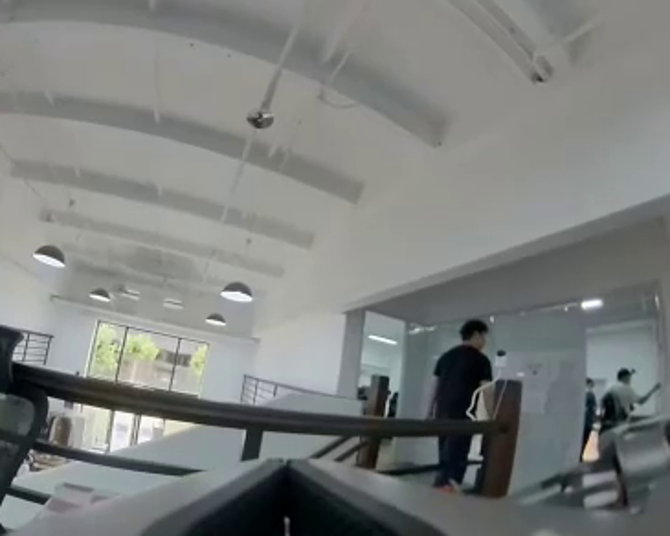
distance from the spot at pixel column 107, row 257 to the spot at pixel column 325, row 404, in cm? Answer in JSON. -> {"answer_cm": 500.8}
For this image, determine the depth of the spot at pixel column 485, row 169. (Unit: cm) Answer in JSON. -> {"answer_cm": 218.2}
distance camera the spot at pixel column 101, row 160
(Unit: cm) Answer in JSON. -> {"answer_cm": 300.3}
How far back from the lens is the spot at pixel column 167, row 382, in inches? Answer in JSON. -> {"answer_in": 168.2}
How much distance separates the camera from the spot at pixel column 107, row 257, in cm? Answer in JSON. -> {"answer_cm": 433.5}
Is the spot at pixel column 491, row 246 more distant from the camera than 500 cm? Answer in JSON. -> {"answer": false}
